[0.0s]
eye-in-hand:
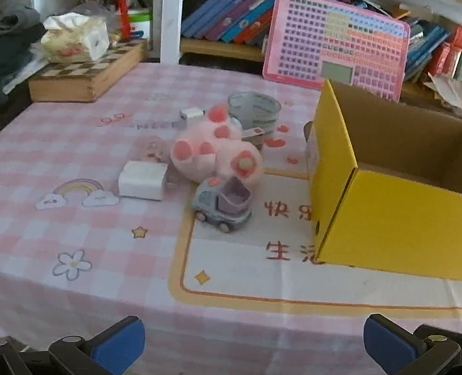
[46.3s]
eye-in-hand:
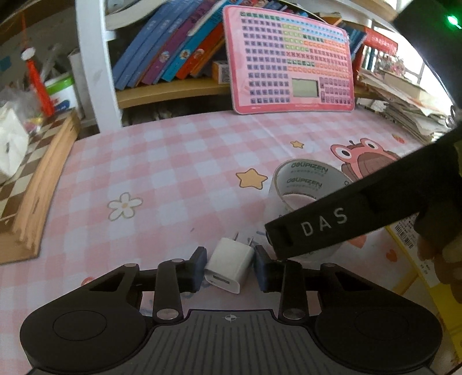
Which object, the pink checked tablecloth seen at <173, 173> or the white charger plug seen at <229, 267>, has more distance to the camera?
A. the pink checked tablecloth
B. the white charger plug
A
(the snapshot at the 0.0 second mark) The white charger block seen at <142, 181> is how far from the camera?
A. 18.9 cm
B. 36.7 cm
B
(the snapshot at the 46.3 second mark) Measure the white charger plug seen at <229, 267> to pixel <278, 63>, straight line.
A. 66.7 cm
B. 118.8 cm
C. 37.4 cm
C
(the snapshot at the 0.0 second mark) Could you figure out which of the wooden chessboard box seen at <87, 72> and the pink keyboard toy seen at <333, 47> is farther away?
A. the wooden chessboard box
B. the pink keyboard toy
B
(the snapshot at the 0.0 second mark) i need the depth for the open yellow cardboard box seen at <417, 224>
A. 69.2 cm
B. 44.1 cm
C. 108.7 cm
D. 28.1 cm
D
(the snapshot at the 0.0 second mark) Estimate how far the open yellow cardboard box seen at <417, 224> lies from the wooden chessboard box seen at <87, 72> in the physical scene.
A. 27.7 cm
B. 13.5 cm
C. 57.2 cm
C
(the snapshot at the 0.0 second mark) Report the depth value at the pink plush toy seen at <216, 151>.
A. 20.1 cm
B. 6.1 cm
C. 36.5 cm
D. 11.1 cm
C
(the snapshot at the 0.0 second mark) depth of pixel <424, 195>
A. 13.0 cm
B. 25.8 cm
B
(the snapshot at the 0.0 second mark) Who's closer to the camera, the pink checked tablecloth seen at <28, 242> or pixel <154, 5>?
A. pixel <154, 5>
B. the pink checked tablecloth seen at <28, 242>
B
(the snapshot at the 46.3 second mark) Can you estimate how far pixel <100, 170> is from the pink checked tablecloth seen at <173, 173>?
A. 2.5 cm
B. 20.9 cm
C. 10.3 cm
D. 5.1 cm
C
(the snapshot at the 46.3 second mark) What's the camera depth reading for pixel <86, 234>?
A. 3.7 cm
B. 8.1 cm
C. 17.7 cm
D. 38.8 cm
C
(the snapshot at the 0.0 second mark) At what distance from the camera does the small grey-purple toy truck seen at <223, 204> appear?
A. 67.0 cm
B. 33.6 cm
B
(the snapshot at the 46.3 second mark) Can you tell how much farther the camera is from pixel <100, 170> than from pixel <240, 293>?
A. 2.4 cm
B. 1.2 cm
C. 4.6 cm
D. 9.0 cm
D
